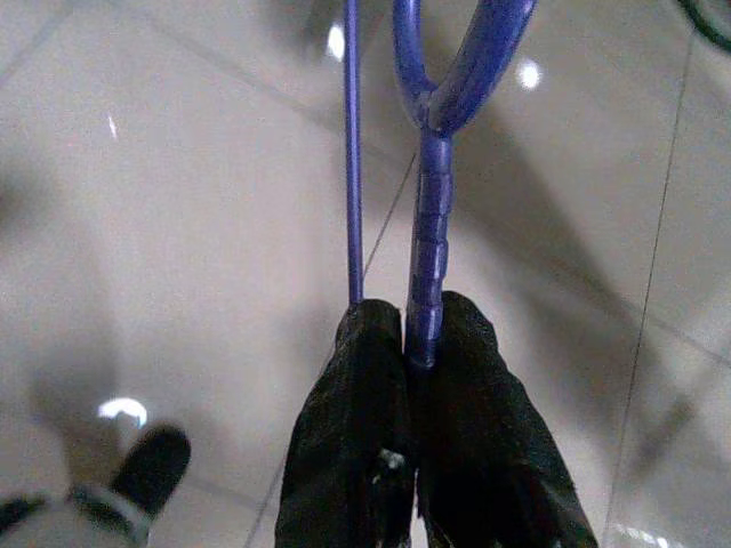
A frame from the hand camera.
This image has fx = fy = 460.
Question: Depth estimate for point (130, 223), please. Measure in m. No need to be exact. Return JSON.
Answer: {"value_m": 0.64}

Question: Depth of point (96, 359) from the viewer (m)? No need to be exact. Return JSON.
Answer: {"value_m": 0.59}

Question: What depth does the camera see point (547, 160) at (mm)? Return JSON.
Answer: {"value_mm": 922}

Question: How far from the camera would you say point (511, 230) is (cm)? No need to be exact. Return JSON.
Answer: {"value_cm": 87}

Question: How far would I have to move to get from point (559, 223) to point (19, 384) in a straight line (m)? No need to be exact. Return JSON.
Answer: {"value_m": 0.90}

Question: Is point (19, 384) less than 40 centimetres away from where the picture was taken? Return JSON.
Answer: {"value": false}

